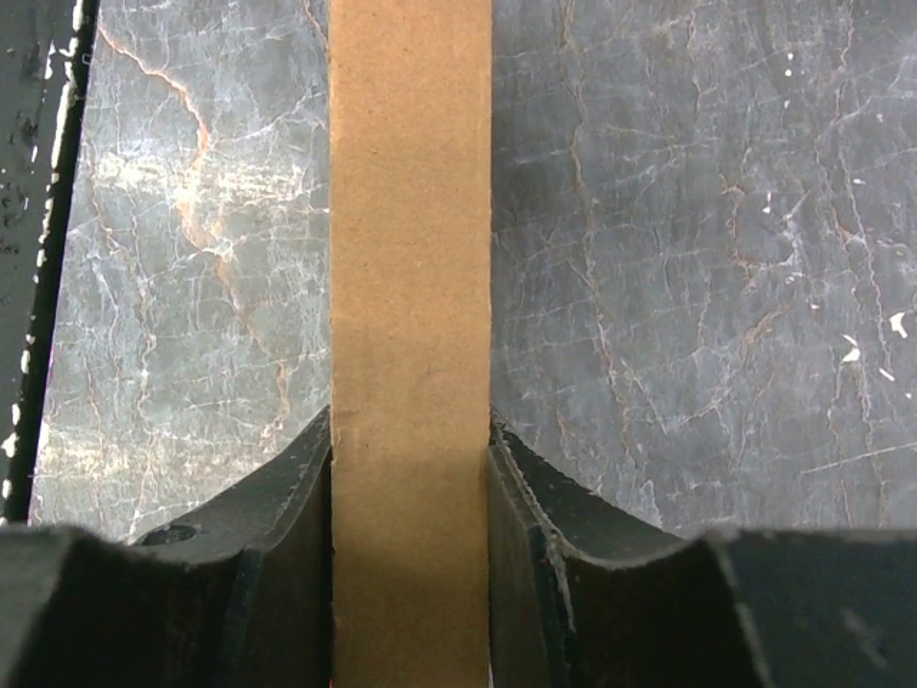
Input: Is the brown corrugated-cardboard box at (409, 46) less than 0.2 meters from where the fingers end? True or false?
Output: true
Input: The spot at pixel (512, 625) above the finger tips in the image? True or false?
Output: false
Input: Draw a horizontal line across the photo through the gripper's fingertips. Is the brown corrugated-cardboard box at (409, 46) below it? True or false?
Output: false
